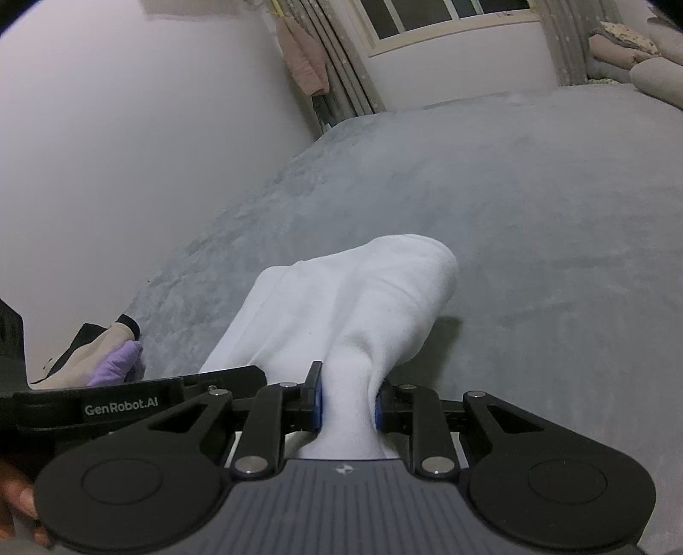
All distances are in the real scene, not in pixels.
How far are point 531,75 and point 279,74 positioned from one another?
6.401 feet

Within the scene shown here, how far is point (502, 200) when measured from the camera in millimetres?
318

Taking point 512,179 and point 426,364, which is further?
point 512,179

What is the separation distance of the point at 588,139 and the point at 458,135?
302 mm

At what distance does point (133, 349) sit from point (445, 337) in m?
0.33

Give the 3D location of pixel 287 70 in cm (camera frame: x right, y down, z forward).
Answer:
(-47.0, -188.0, 214.2)

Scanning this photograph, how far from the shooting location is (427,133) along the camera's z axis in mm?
721

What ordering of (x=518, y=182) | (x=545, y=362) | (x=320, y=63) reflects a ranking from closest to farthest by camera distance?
(x=545, y=362) → (x=518, y=182) → (x=320, y=63)

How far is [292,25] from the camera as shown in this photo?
1.68 meters

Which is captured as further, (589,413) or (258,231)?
(258,231)

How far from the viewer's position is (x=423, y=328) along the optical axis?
149 millimetres

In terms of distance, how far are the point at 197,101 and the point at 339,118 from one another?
116.3cm

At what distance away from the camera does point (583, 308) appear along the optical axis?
0.17 m

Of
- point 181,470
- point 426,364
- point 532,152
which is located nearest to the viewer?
point 181,470

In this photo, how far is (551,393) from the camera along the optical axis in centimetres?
14.0

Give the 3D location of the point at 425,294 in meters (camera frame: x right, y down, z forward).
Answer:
(0.041, 0.000, 0.155)

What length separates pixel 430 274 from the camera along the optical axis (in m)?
0.16

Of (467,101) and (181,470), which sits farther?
(467,101)

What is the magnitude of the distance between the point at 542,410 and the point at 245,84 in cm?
229.9

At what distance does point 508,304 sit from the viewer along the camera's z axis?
8.03 inches

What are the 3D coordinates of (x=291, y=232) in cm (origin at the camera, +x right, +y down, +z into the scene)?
(-8.1, -9.8, 48.2)

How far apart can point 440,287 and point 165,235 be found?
141.9cm

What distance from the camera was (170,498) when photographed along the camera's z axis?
0.04 metres
